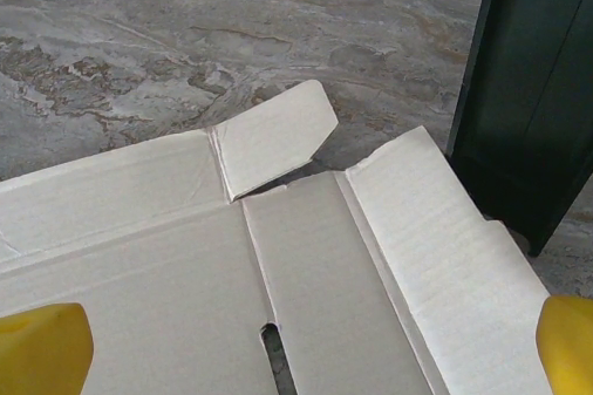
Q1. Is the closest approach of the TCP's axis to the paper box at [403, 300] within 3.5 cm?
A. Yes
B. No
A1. B. No

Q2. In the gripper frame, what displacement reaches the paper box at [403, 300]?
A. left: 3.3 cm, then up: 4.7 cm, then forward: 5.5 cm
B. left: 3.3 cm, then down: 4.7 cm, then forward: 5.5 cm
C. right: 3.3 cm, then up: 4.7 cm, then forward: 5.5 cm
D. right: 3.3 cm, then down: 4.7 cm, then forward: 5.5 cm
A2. D. right: 3.3 cm, then down: 4.7 cm, then forward: 5.5 cm

